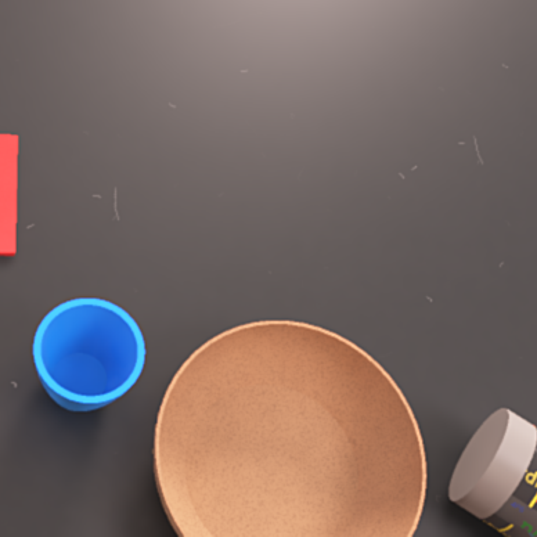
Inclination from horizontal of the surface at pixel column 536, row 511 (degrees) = 46 deg
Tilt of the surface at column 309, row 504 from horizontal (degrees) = 0 deg
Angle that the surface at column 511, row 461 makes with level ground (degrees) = 16 deg
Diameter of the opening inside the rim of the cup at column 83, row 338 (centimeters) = 4.3 centimetres
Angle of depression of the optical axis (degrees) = 59 deg
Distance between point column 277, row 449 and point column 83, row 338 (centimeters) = 10.6 centimetres
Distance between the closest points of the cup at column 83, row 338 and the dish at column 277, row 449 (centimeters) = 1.5 centimetres
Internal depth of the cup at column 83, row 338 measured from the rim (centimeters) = 3.8 centimetres
